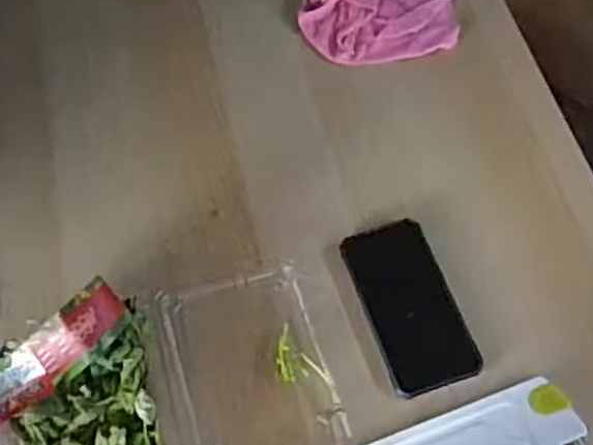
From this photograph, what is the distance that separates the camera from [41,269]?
2.423 feet

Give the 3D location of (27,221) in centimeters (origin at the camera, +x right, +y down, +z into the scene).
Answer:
(-27.3, 0.0, 76.9)

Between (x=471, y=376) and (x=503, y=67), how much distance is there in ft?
1.159

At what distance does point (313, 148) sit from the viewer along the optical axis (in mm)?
800

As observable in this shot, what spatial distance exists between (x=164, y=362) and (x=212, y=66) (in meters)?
0.370

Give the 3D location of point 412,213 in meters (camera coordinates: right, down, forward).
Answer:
(0.114, -0.008, 0.739)

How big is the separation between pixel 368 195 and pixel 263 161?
12.0cm

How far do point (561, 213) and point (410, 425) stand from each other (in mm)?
259

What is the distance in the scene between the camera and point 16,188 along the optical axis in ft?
2.591

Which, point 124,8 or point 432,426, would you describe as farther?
point 124,8

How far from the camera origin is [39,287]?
2.390 ft

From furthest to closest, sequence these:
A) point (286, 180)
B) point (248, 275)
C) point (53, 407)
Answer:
point (286, 180) → point (248, 275) → point (53, 407)

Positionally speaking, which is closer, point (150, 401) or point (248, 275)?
point (150, 401)

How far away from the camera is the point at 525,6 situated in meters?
2.082

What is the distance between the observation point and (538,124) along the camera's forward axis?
0.778 m

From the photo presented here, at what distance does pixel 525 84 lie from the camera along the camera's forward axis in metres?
0.811

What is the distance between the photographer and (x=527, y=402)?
0.630 m

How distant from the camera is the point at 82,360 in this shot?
24.57 inches

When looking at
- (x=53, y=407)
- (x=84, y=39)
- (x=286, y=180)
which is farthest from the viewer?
(x=84, y=39)

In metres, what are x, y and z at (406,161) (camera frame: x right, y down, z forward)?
(0.113, -0.062, 0.771)

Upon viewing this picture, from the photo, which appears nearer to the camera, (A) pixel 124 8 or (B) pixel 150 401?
(B) pixel 150 401

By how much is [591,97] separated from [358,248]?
1548 millimetres

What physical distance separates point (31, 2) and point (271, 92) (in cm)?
32.7
